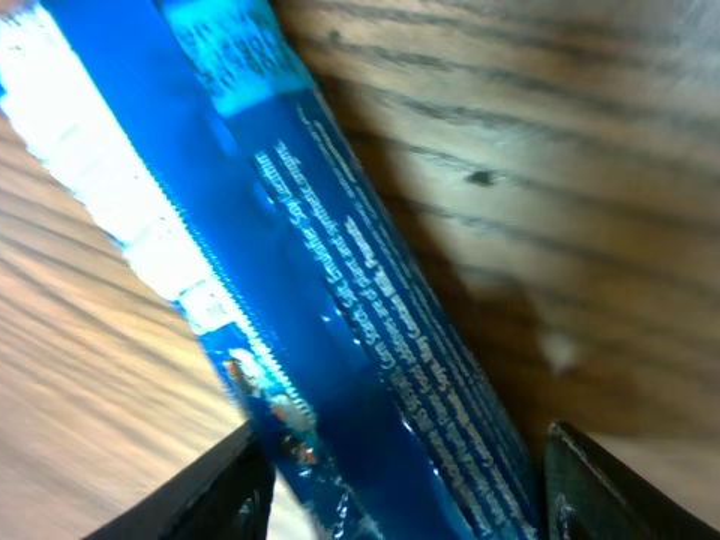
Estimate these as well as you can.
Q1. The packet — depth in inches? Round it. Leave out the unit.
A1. 3

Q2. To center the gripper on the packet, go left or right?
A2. left

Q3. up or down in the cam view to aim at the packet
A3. up

